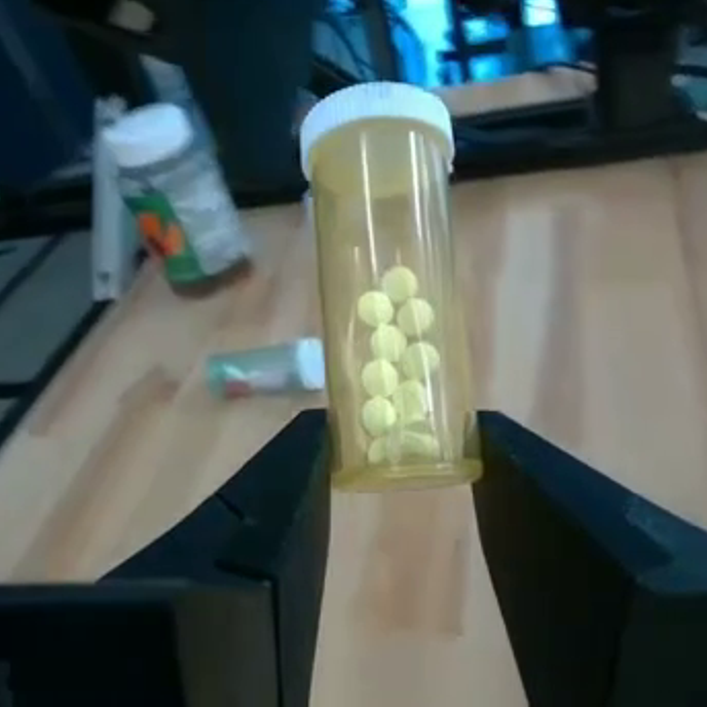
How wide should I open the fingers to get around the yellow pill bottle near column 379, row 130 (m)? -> 0.021 m
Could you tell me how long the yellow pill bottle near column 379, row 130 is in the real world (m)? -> 0.061 m
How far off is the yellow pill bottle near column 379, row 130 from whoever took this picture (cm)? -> 10.3 cm
